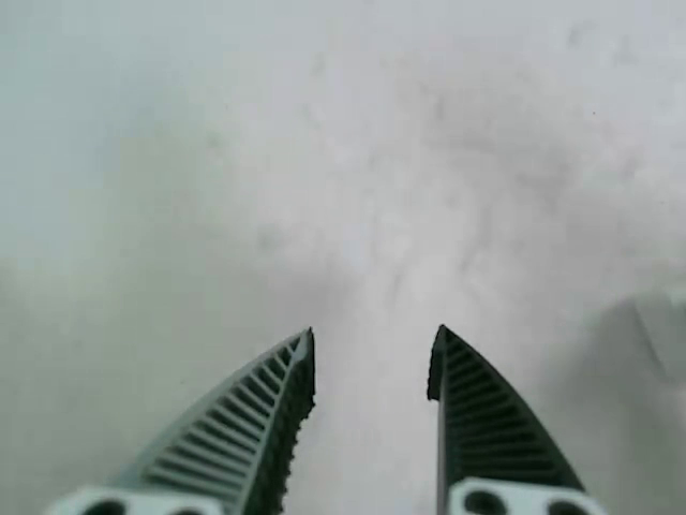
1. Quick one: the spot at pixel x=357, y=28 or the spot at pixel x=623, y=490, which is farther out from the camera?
The spot at pixel x=357, y=28.
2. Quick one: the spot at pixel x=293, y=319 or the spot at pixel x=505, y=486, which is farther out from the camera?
The spot at pixel x=293, y=319.
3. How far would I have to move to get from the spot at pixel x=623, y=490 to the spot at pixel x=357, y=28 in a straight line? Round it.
~17cm.
